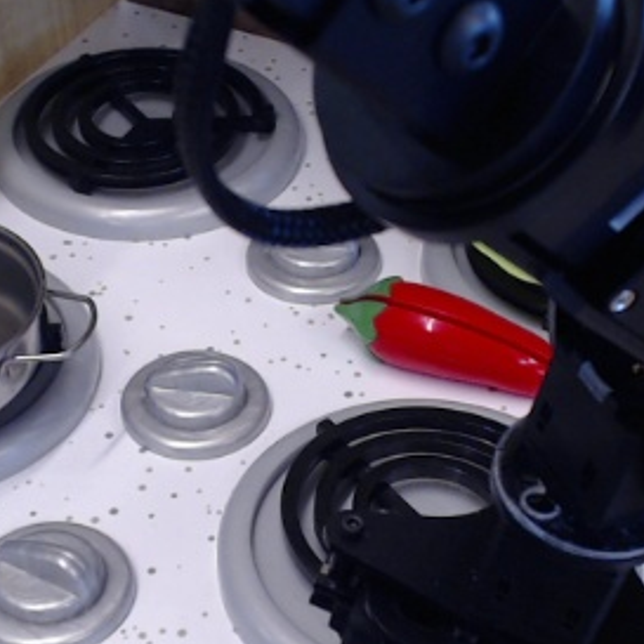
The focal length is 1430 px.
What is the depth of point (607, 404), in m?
0.263
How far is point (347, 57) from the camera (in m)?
0.157
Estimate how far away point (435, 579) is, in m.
0.328
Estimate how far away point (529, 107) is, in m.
0.170
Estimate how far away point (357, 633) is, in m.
0.335
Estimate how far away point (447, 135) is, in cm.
17.4
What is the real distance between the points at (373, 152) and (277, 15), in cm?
3.1
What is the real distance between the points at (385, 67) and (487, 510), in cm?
19.4
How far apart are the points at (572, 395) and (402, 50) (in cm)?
12.3
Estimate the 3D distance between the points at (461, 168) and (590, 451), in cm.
10.7
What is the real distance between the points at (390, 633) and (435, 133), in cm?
18.1
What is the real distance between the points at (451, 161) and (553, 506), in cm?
12.5
